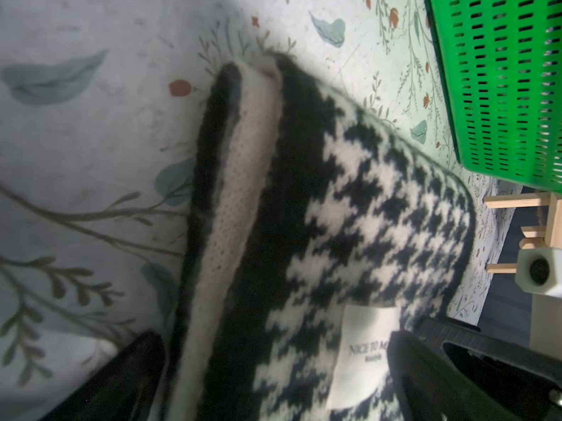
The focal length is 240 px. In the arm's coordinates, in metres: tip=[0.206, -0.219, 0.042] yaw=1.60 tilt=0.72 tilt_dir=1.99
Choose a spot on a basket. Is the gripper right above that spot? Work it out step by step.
Basket: at (524, 53)
Going straight down, the gripper lands at: (272, 342)
Offset right in the image ≈ 0.186 m
Offset up in the image ≈ 0.128 m
Image right, in the arm's axes = (cos(yaw), sin(yaw)) = (cos(1.60), sin(1.60)) = (-0.029, 1.000)
Image up, in the arm's axes = (-sin(yaw), cos(yaw)) = (-1.000, -0.029)
Move = offset right * image right + offset up * image up = 0.186 * (-0.029, 1.000) + 0.128 * (-1.000, -0.029) = (-0.133, 0.182) m
Target = tip + move = (0.206, -0.219) + (-0.133, 0.182) = (0.073, -0.037) m
Length of the move = sqrt((-0.133)^2 + 0.182^2) = 0.225 m
Lined up (within 0.02 m)? 0.225 >= 0.02, so no
